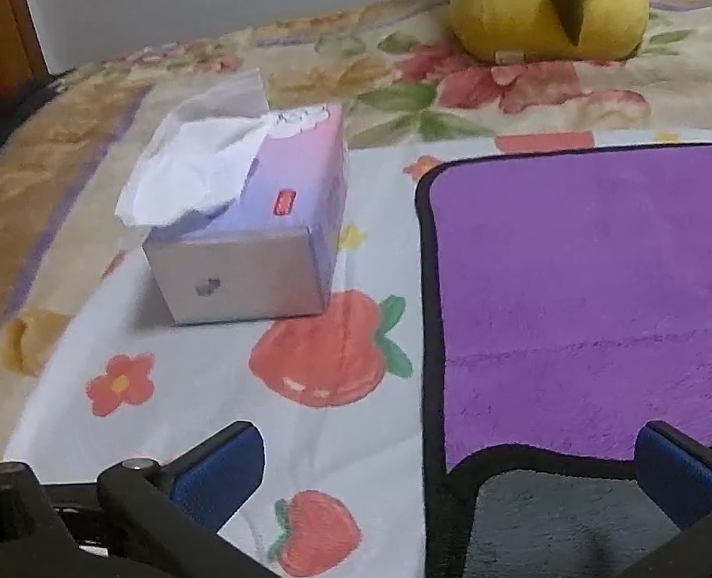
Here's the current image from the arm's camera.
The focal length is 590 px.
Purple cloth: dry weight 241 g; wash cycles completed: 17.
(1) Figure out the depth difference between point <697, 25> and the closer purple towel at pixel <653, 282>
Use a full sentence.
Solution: The additional distance from the camera to point <697, 25>, beyond the purple towel at pixel <653, 282>, is 37.8 cm.
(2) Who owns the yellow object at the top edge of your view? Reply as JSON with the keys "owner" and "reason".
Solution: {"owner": null, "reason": "The photo doesn't show who owns the yellow object, so I can't tell."}
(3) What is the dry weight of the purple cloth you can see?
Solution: The purple cloth's dry weight is 241 g.
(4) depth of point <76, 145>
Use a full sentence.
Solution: From the lens, point <76, 145> is about 57.2 cm away.
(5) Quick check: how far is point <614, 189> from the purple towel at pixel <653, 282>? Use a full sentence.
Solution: The direct distance between point <614, 189> and the purple towel at pixel <653, 282> works out to 9.6 cm.
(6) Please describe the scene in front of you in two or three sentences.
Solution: A pastel pink and purple tissue box sits on a white cloth printed with red fruit and flowers, next to a purple cloth and a grey one, both with black edging. Underneath is a larger beige floral fabric, with a yellow object resting on it at the back. My gripper's dark fingers with blue pads are visible at the bottom.
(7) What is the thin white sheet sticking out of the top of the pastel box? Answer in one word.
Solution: Tissue
